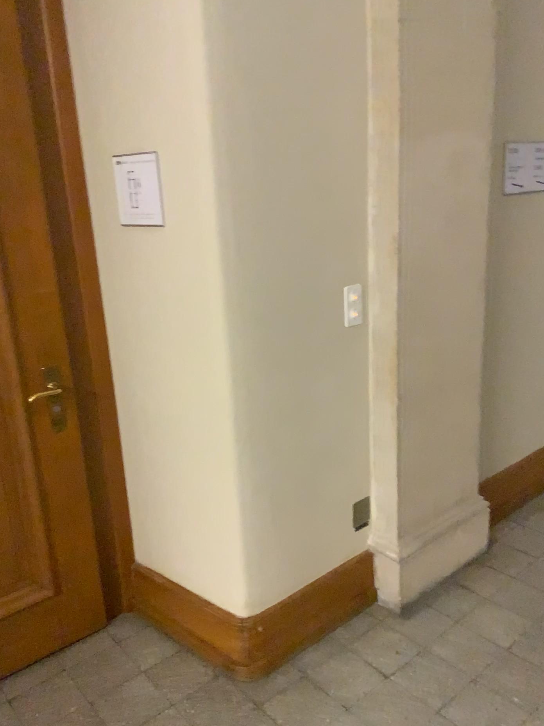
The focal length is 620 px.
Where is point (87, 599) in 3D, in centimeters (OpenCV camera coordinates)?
(-70, 90, 237)

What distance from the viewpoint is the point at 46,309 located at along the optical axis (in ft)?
6.78

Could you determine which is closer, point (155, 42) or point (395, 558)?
point (155, 42)

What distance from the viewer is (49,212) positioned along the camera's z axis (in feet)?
6.59

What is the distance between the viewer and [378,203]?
6.84 feet

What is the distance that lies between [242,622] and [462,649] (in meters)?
0.79

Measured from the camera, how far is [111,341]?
2.21 meters

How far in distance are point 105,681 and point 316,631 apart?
0.76 metres

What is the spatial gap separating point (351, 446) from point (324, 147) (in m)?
1.07

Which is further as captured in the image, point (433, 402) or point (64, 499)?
point (433, 402)

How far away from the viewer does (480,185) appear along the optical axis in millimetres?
2285

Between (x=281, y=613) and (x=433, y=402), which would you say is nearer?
(x=281, y=613)

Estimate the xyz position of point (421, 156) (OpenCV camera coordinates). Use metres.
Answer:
(0.52, -0.71, 2.13)

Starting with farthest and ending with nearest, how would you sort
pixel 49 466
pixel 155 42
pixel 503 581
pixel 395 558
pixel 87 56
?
pixel 503 581
pixel 395 558
pixel 49 466
pixel 87 56
pixel 155 42

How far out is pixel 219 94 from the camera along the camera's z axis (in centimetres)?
169

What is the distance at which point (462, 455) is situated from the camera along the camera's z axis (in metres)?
2.58

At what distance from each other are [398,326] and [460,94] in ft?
2.74

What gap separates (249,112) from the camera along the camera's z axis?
1772 millimetres

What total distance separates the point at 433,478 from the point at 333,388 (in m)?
0.64

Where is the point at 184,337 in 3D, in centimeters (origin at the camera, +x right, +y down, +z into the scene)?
(-27, -8, 194)

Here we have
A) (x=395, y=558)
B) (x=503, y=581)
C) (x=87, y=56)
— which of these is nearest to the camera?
(x=87, y=56)

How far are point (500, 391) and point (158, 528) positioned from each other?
64.6 inches

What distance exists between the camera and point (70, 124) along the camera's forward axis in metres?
2.03
